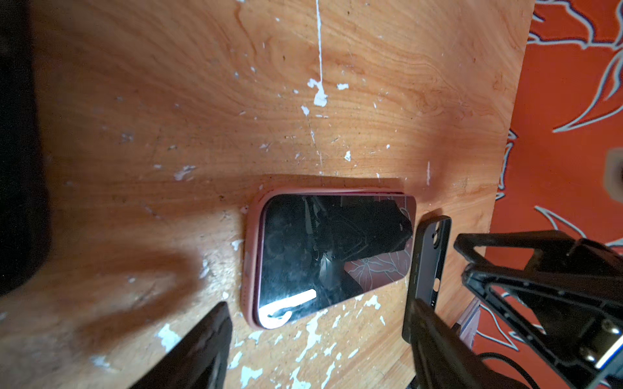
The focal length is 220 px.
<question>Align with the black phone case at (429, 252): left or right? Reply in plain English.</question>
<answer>To grasp the black phone case at (429, 252), the jaws have to slide right.</answer>
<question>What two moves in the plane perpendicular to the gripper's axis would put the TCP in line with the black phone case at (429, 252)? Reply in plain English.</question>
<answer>The sideways and vertical offset from the gripper's axis to the black phone case at (429, 252) is 5.7 inches right and 4.1 inches down.</answer>
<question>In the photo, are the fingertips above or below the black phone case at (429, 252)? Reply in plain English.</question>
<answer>The fingertips appear below the black phone case at (429, 252) in the photo.</answer>
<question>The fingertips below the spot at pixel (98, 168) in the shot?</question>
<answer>Yes.</answer>
